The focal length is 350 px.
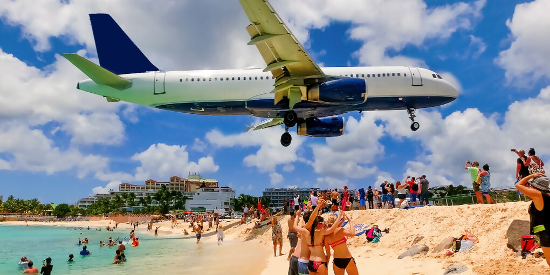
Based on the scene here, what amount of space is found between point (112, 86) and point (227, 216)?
169 ft

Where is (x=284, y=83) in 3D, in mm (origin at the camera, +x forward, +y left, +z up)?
(17734, -504, 2739)

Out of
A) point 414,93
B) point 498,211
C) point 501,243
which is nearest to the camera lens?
point 501,243

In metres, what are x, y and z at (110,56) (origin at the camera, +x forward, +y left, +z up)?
(22.75, 10.68, 5.26)

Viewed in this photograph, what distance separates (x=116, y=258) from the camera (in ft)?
58.4

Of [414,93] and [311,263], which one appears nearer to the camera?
[311,263]

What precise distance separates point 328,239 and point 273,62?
12345 mm

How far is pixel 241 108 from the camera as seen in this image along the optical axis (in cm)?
2052

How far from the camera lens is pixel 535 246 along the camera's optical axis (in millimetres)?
6609

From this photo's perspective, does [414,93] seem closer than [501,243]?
No

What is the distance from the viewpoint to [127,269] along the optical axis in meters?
15.1

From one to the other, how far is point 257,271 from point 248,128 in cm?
1671

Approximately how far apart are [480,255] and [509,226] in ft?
3.13

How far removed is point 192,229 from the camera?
45750 millimetres

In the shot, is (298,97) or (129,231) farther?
(129,231)

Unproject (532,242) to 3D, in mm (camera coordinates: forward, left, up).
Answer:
(6508, -4775, -1955)

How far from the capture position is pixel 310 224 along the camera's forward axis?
223 inches

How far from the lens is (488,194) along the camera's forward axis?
11.5m

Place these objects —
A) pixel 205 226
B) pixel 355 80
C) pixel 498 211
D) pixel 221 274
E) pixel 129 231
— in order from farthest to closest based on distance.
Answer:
1. pixel 129 231
2. pixel 205 226
3. pixel 355 80
4. pixel 221 274
5. pixel 498 211

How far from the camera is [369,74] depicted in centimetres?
1983

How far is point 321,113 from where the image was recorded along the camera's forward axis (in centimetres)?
1969

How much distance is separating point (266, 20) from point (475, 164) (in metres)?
9.34

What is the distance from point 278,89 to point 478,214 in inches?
446
